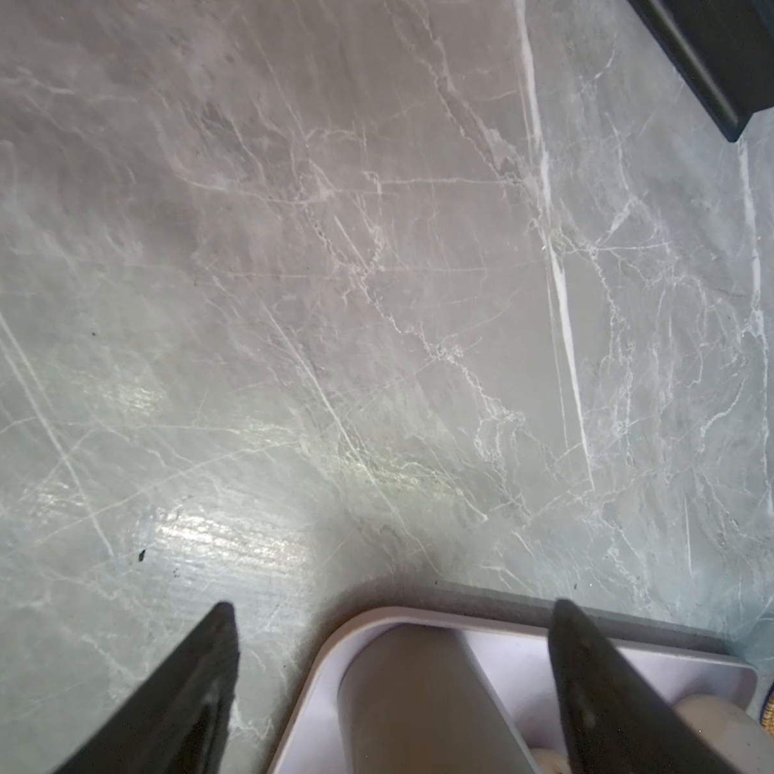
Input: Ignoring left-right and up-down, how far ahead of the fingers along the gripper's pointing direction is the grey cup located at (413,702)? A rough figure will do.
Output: 0.05 m
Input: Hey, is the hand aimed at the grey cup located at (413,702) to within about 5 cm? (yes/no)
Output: No
